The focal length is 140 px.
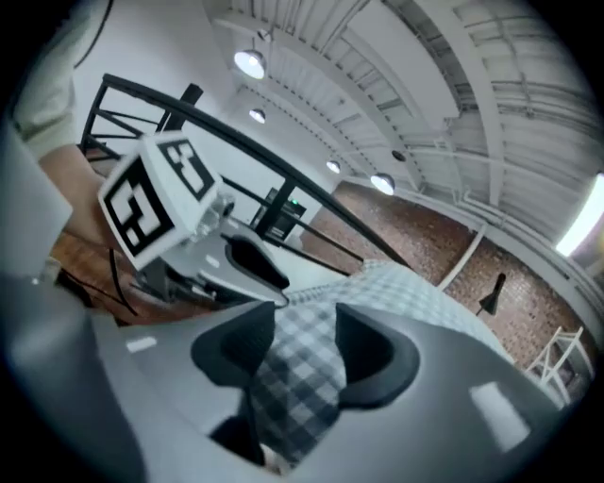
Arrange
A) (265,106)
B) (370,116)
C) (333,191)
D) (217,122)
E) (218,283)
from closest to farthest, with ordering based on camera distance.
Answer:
1. (218,283)
2. (217,122)
3. (370,116)
4. (265,106)
5. (333,191)

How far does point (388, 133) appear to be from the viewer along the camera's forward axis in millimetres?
2146

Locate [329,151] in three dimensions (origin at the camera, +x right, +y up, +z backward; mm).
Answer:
(1080, 3546, -5487)

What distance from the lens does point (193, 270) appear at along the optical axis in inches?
3.52

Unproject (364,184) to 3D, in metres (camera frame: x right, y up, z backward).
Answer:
(2.255, 1.891, -4.926)

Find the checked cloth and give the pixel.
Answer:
(302, 372)

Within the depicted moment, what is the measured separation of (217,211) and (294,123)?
6261 mm

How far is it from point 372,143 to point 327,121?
147.1 centimetres

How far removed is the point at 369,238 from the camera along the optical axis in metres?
1.01

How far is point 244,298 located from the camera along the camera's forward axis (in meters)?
0.11

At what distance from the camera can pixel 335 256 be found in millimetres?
4623

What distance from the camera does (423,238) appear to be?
2536mm

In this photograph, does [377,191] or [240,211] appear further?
[240,211]

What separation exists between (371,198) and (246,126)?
204.58 inches

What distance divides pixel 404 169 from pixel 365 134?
1.32m

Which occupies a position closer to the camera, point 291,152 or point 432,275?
point 432,275

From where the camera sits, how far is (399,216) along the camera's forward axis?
3260mm

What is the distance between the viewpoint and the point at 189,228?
2.76 inches
